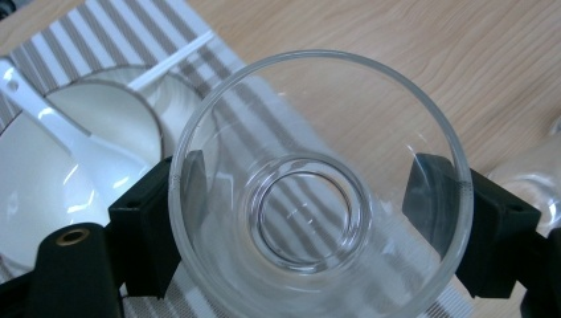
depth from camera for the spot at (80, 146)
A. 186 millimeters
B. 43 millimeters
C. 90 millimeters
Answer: A. 186 millimeters
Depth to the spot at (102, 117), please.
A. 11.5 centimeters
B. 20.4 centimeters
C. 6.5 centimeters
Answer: B. 20.4 centimeters
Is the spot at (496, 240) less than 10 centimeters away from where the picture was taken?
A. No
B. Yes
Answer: B. Yes
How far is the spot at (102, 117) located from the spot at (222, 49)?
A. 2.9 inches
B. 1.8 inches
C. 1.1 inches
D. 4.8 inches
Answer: D. 4.8 inches
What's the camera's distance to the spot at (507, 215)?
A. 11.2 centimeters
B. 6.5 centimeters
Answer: B. 6.5 centimeters
